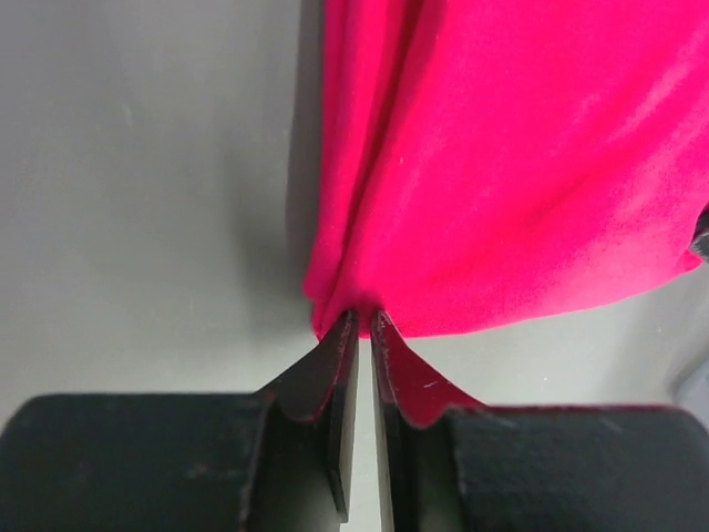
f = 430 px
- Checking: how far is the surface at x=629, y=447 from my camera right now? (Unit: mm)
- 31 mm
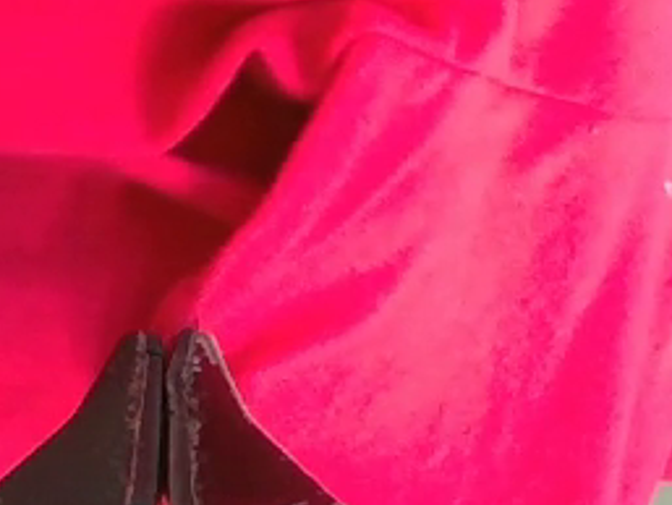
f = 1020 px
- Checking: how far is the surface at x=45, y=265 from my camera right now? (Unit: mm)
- 148 mm
